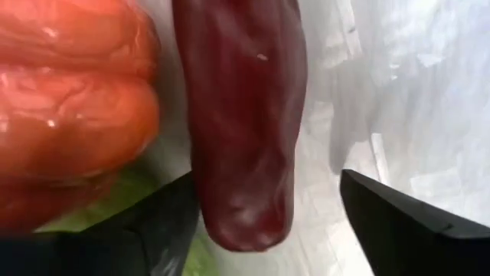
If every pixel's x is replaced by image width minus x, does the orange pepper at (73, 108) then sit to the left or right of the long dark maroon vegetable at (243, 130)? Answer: right
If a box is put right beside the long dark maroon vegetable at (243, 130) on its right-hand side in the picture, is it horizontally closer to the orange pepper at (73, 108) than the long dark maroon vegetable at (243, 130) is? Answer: no
